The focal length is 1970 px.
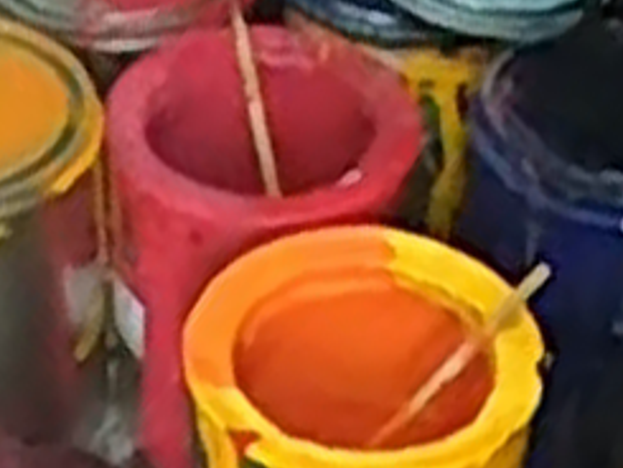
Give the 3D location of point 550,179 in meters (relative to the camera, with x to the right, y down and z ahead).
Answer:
(0.081, -0.019, 0.667)

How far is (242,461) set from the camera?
582 millimetres

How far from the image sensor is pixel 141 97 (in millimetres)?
693

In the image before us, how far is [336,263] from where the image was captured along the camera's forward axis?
2.108 ft

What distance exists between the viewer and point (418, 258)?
64.0 centimetres

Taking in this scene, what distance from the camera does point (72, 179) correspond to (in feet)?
2.18

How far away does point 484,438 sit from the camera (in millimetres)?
587

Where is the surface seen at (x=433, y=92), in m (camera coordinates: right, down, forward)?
(0.045, -0.052, 0.727)

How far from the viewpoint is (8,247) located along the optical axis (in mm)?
666

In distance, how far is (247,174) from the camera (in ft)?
2.35

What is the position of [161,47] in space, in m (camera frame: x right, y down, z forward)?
(-0.053, -0.067, 0.708)

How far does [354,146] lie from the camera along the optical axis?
710 mm
